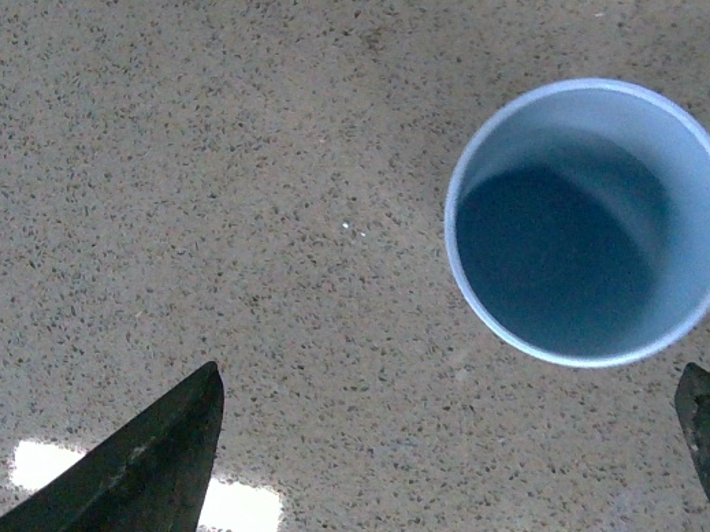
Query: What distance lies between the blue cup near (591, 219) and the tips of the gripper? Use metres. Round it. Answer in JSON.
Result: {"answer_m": 0.17}
